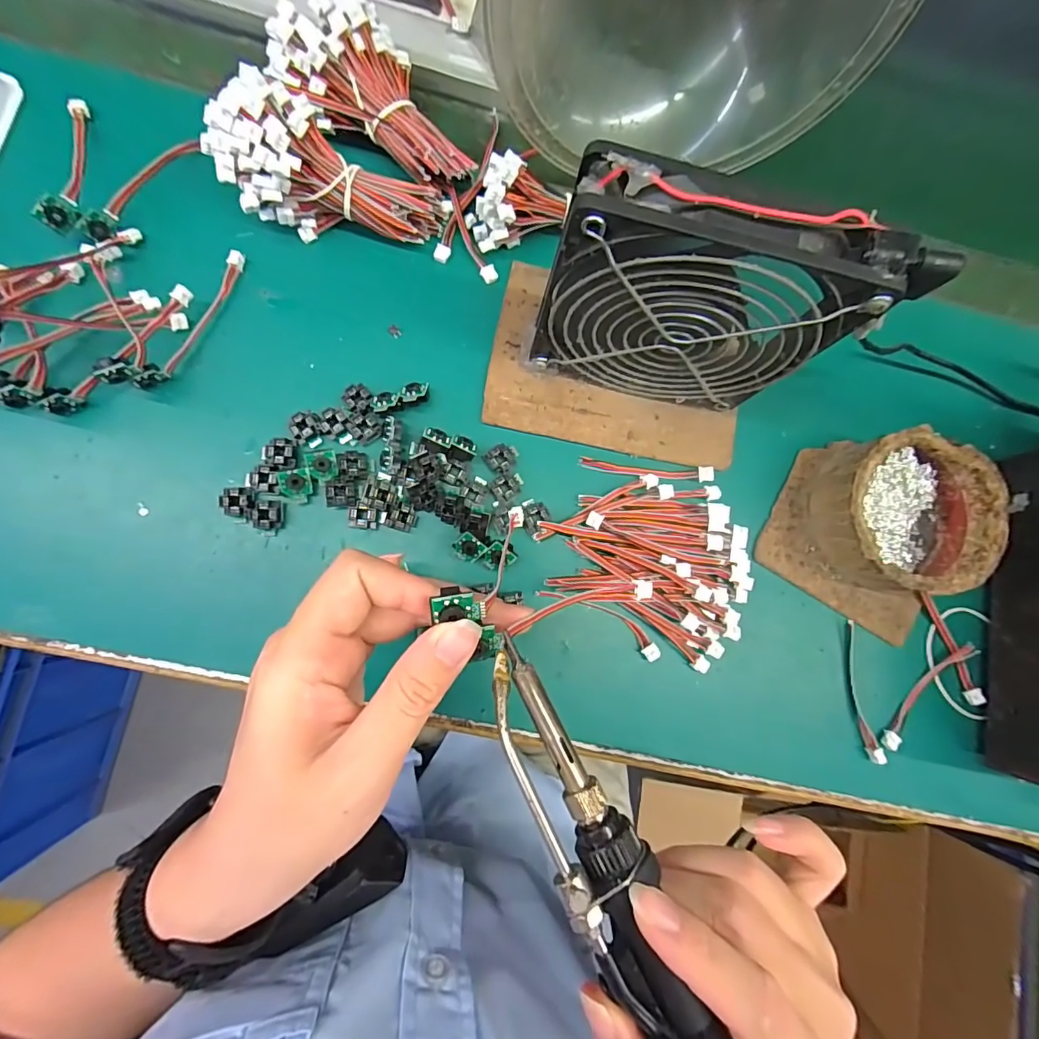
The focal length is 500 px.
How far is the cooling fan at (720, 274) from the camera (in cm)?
22.1
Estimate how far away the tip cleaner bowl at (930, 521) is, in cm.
26.9
